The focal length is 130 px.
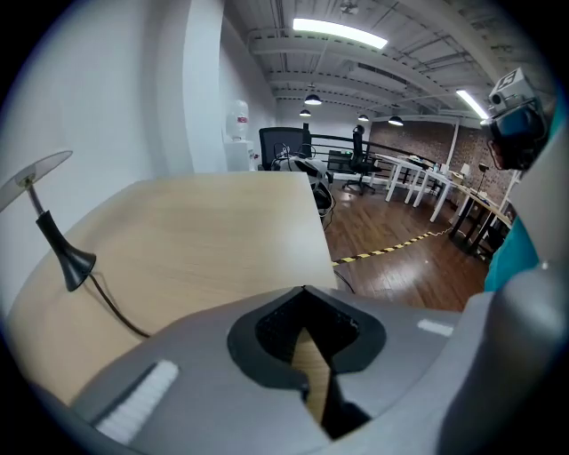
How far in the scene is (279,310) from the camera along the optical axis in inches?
2.96

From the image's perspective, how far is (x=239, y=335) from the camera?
49mm

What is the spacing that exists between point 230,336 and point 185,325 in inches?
1.11

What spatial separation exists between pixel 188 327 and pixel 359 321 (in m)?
0.089

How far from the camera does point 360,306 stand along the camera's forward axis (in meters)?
0.069

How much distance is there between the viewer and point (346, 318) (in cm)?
6.2

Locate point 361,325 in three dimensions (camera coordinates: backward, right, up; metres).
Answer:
(-0.052, 0.037, -0.050)

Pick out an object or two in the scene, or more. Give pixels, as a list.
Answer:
- lamp (56,231)
- cord (115,311)

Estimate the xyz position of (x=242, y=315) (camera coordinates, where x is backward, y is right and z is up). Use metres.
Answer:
(-0.065, -0.026, -0.052)

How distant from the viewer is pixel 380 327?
47 millimetres

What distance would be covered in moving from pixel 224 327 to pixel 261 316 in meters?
0.021

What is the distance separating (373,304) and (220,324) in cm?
9.1

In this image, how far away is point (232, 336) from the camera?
0.048 metres

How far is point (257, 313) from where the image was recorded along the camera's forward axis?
68 millimetres

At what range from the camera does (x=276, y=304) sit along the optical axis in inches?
3.12
